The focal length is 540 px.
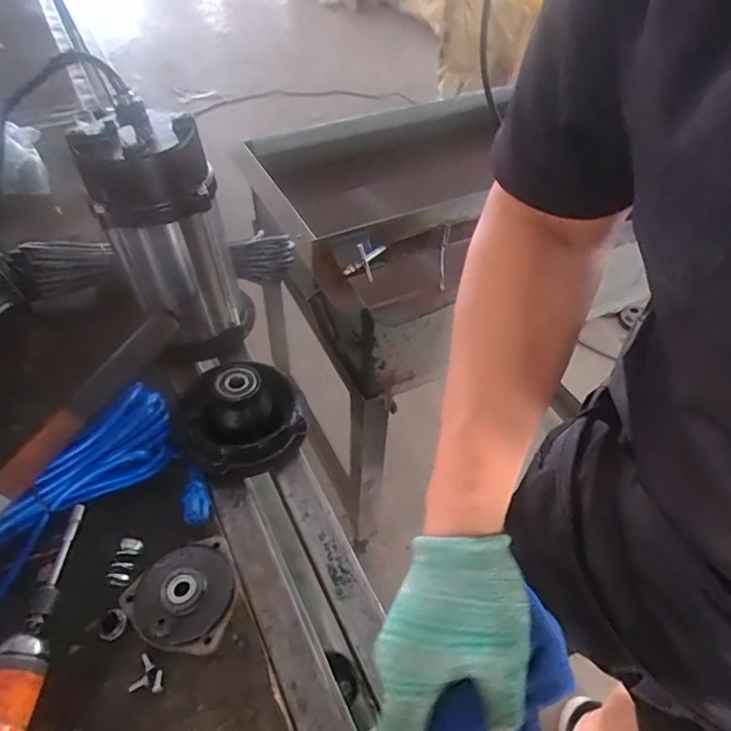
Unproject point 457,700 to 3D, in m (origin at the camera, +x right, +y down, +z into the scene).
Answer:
(0.050, 0.182, 0.293)

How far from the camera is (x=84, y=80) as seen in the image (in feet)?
3.745

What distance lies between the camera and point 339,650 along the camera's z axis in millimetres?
1162

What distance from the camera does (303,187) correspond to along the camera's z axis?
3.863ft

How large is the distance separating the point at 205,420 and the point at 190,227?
20.0 centimetres

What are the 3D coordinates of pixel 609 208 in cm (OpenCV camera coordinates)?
(15.0, -9.7, 33.2)

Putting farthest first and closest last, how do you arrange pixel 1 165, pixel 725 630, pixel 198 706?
1. pixel 1 165
2. pixel 198 706
3. pixel 725 630

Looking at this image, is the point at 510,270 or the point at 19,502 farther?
the point at 19,502

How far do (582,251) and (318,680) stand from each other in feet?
1.266

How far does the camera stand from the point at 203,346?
0.660 m

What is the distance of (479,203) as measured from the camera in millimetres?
860

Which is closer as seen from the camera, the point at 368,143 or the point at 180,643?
the point at 180,643

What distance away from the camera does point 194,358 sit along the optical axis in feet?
2.174

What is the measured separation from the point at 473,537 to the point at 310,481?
27.1 centimetres

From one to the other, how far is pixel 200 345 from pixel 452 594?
0.457m

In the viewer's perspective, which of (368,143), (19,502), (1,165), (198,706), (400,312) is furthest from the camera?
(368,143)

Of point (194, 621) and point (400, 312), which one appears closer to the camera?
point (194, 621)

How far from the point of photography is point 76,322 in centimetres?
71.8

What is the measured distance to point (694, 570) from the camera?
32.7 centimetres

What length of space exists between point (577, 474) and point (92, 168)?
1.703 feet

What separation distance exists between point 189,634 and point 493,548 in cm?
28.1

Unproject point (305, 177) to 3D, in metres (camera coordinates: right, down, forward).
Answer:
(-0.130, -0.408, 1.172)

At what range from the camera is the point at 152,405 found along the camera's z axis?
57.0cm
